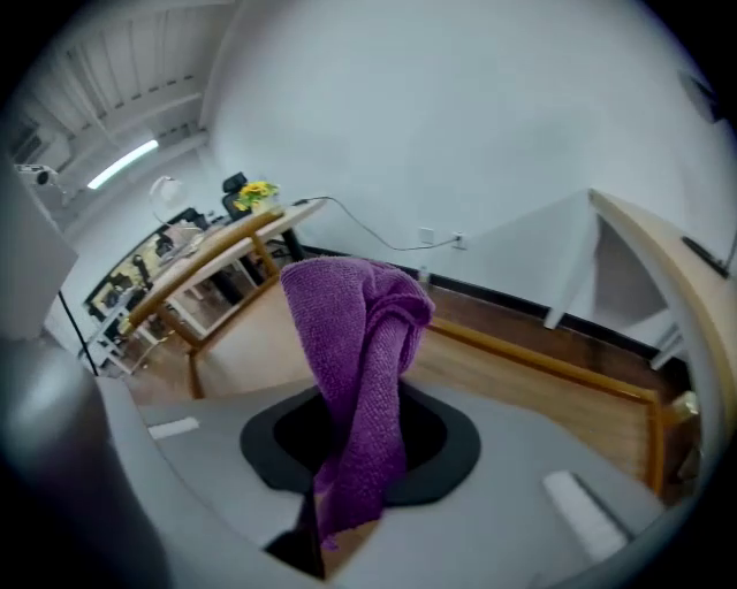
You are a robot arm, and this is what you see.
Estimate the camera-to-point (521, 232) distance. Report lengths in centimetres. 61.4 cm
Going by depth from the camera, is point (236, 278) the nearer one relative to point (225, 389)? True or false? false
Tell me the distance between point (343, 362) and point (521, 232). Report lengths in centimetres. 92.9 cm
